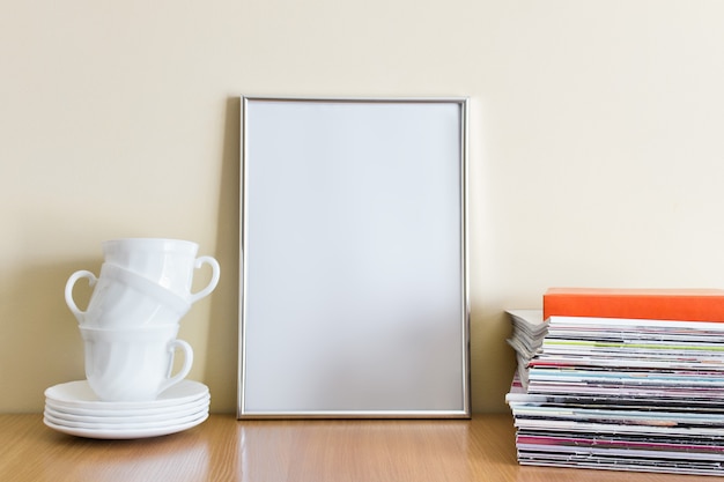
Q1. Estimate the distance from the camera to the white saucer located at (126, 431). Answer in metres. Number only.
A1. 0.961

Q2. Please tell me the depth of the cup handle located at (183, 368) as seen from the camera. Answer in metres. Number only.
A2. 1.010

Q3. Depth estimate for the tilted cup located at (125, 299), please. Answer in metres. Number only.
A3. 0.987

Q4. what depth is the silver picture frame located at (353, 258) at
Answer in metres. Number only.
A4. 1.087

Q5. Please tell me the depth of pixel (280, 369) as seen from the camera. Answer in metres. Number only.
A5. 1.078

